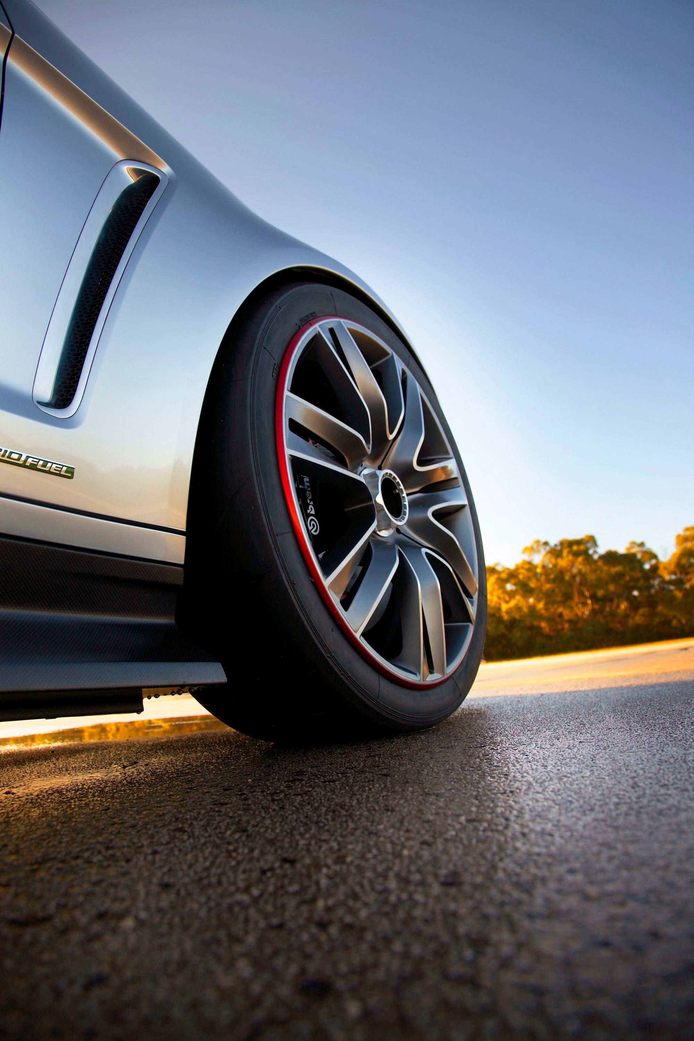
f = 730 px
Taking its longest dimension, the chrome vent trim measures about 0.31 m.
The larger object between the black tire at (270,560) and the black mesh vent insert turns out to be the black tire.
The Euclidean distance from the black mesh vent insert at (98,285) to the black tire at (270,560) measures 0.39 m.
